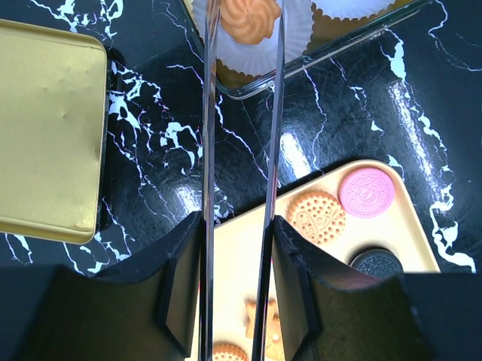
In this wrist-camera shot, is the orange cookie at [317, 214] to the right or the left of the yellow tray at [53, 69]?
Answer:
right
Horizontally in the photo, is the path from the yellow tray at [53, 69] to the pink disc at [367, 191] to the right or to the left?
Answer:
right
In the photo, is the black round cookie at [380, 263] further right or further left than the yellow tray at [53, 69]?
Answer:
right
